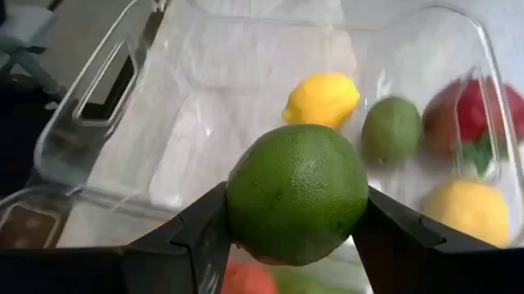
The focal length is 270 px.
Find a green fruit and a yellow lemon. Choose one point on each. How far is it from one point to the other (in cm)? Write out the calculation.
Green fruit: pixel (297, 183), depth ≈ 7.6 cm
Yellow lemon: pixel (324, 98), depth ≈ 21.5 cm
Difference in the image plane ≈ 6.5 cm
Depth difference = 21.5 - 7.6 = 13.9 cm
Distance = sqrt(difference in the image plane^2 + depth difference^2) = sqrt(6.5^2 + 13.9^2) = 15.3 cm
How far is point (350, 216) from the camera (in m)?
0.08
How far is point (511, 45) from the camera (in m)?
0.25
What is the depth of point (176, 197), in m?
0.22
